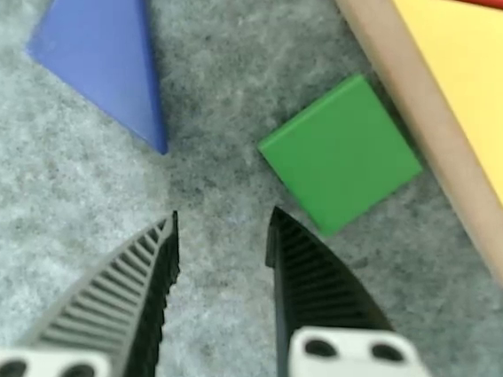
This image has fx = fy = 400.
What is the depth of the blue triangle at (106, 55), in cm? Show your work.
True size ≈ 3.0 cm
Opposite edges: (43, 65), (151, 49)
Apparent size = sqrt((151 - 43)^2 + (65 - 49)^2) = 109 px
Depth = focal length * true size / apparent size = 400 * 3.0 / 109 = 11.0 cm
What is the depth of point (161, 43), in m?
0.120
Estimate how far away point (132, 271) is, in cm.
9.6
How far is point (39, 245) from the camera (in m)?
0.136
